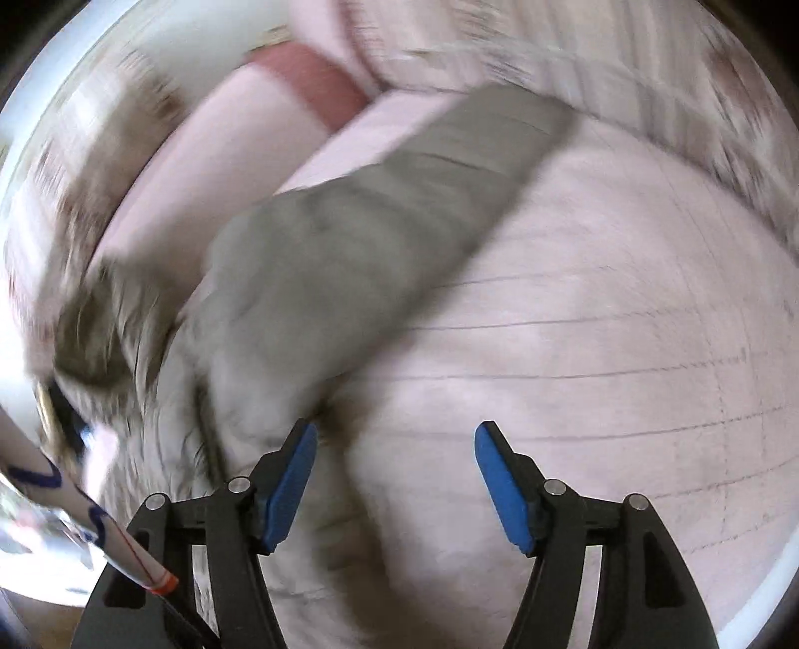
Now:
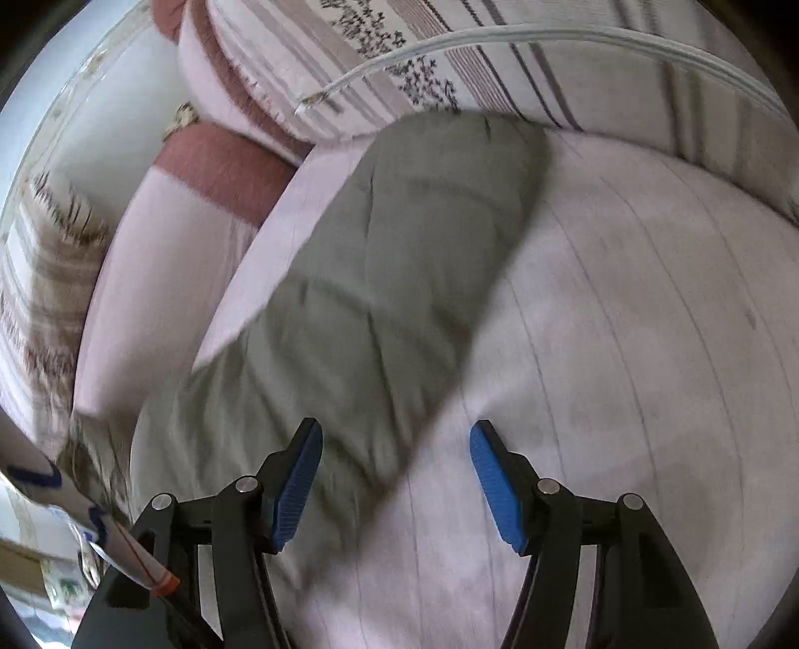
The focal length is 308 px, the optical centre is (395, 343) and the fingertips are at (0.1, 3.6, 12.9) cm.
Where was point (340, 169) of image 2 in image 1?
[418, 108]
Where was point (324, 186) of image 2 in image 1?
[402, 117]
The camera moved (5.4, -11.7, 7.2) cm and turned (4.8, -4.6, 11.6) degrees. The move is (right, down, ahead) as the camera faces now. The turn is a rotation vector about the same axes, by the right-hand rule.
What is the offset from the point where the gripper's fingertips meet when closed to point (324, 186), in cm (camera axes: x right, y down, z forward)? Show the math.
In image 1: (402, 117)
Lens distortion: significant, but it mostly cancels in the depth
Without the rotation = (402, 117) rotated by (-4.8, 4.6, -11.6) degrees = (385, 155)
Disparity in x = 385 - 324 = 61 px
Pixels from centre = 385 - 395 = -10 px
Depth = (focal length · move right - pixels from centre · move ahead) / disparity = (308 · 5.4 - (-10) · 7.2) / 61 = (1663.2 - (-72)) / 61 = 1735.2 / 61 = 28.4 cm
Right of the camera ≈ -7.4 cm
Down from the camera ≈ -16.3 cm
From the fingertips = (right, down, depth) - fingertips = (-7.4, -16.3, 28.4) - (0.1, 3.6, 12.9) = (-7.5, -19.9, 15.5) cm
Between the fingers? no
